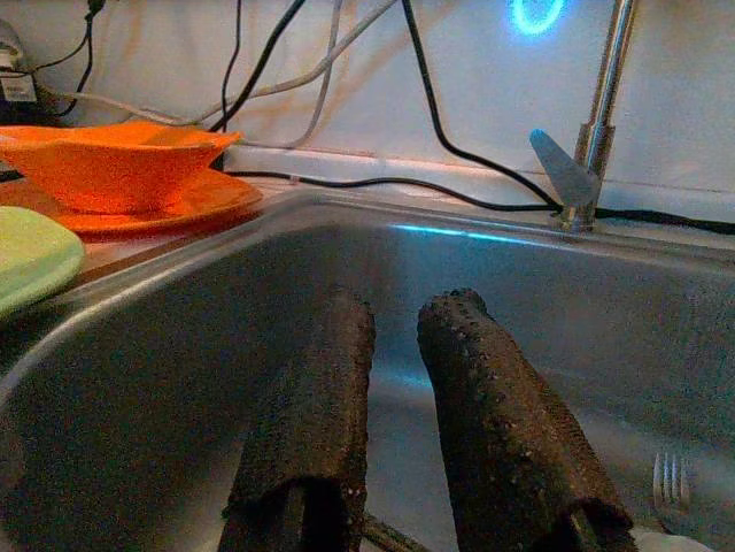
Check: point (x=170, y=286) nearer than 5.1 in to camera? Write 1 for yes and 0 for no.
0

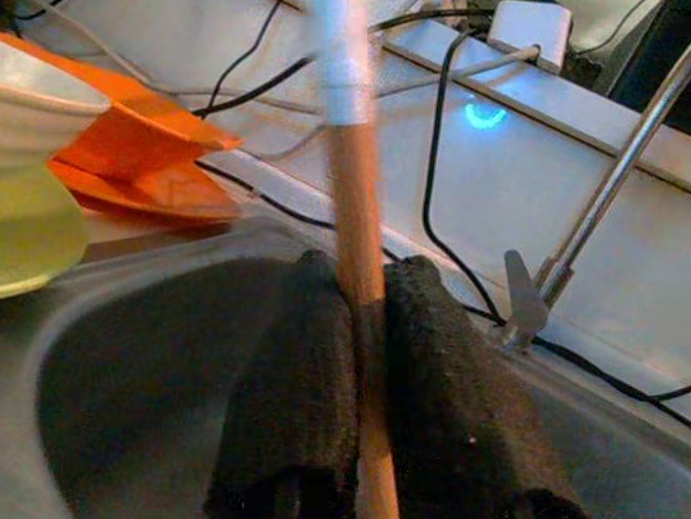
Check: the slim orange-brown wooden stick at (x=351, y=192) nearer than 2 in to camera? Write 1 for yes and 0 for no.
0

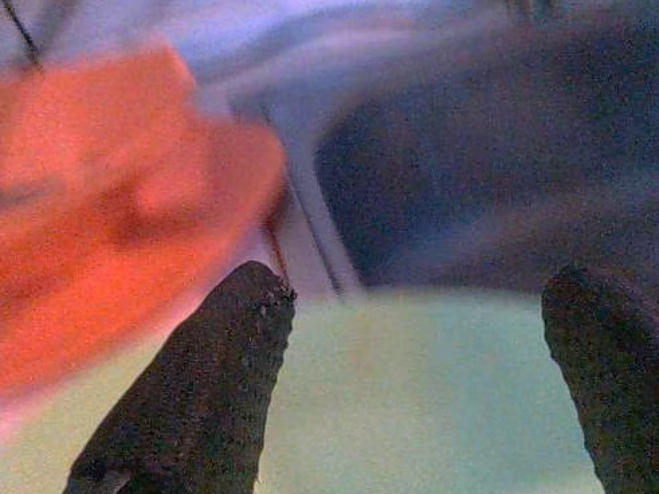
Check: point (x=487, y=257) nearer than 30 in to camera? Write 1 for yes and 0 for no.
1

